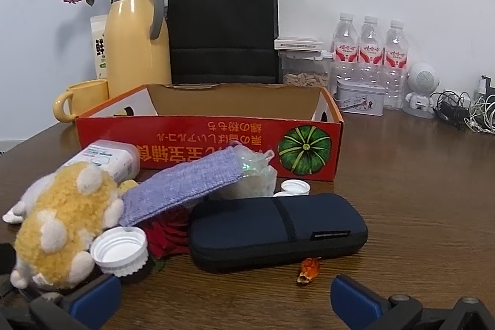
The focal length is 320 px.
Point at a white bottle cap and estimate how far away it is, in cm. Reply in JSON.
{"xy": [117, 245], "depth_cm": 20.9}
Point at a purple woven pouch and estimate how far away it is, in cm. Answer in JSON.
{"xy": [182, 186], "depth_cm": 23.0}
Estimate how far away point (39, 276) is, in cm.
18.0
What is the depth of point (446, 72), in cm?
64.4
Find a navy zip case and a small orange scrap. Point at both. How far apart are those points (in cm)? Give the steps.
Navy zip case: at (278, 230), depth ≈ 23.0 cm
Small orange scrap: at (309, 269), depth ≈ 21.6 cm
Offset in the image plane ≈ 3.3 cm
Depth offset = 23.0 - 21.6 = 1.4 cm
Total distance = √(offset in the image plane² + depth offset²) = √(3.3² + 1.4²) = 3.6 cm
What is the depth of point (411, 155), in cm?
43.9
